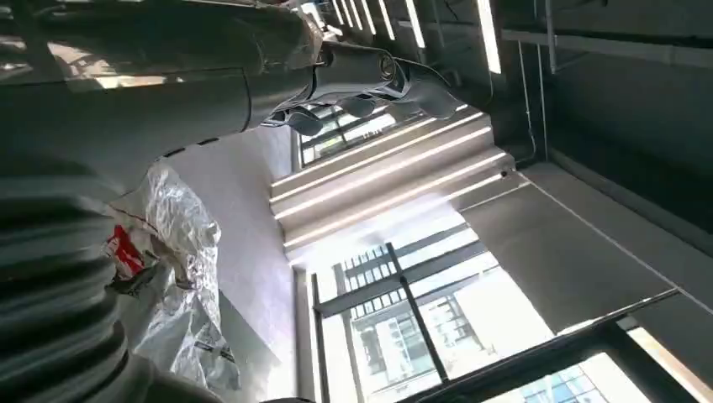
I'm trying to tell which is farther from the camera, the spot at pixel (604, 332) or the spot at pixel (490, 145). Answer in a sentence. That would be the spot at pixel (490, 145).
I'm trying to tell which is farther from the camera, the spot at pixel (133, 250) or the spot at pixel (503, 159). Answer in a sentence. That would be the spot at pixel (503, 159).
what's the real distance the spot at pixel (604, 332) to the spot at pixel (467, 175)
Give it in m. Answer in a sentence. My estimate is 1.79 m.
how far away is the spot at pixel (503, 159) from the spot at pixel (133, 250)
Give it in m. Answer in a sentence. That's roughly 3.69 m.
